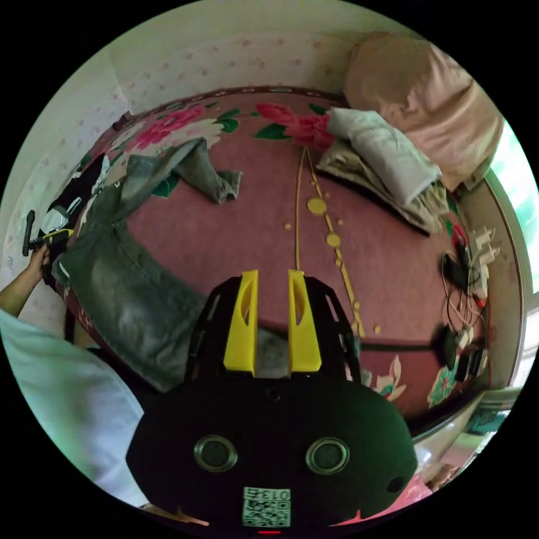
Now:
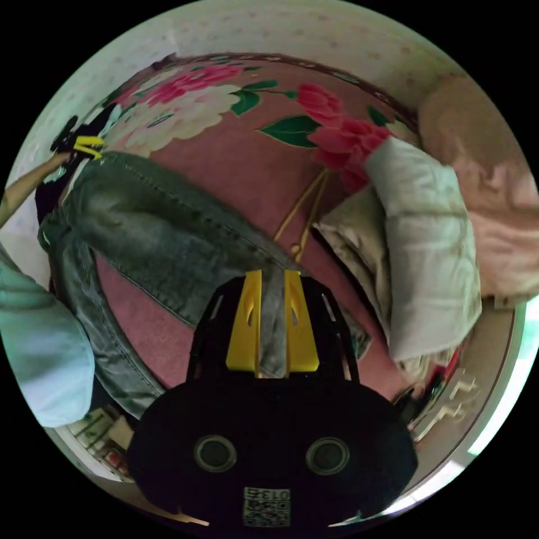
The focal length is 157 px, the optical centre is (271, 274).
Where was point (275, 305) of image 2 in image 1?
[321, 211]
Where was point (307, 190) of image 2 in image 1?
[301, 157]
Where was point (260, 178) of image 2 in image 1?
[270, 159]
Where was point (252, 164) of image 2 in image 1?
[261, 154]
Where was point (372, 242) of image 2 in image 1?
[351, 155]
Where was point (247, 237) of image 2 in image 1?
[282, 184]
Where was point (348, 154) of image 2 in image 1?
[312, 135]
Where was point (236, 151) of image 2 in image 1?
[245, 151]
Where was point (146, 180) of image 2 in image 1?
[183, 181]
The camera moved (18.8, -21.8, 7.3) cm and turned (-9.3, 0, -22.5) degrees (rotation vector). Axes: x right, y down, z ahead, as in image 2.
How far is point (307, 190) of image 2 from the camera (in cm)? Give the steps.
Same point in image 1: (301, 157)
Lens distortion: too large to triangulate
Depth ≈ 31.8 cm
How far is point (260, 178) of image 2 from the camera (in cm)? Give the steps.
Same point in image 1: (270, 159)
Lens distortion: too large to triangulate
Depth ≈ 31.3 cm
